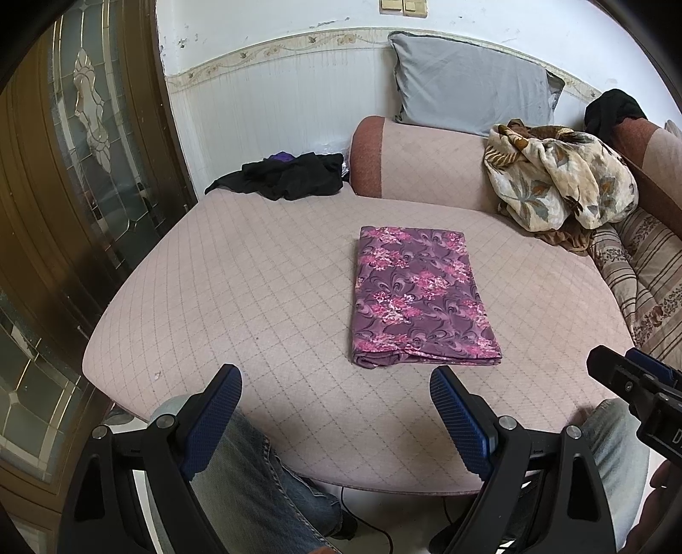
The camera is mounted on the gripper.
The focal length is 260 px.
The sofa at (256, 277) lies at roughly 50.5 cm from the camera.
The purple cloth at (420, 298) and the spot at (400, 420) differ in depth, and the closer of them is the spot at (400, 420).
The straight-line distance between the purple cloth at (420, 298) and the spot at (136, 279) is 68.1 cm.
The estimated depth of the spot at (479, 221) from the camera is 64.8 cm.
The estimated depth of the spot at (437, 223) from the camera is 63.8 cm.
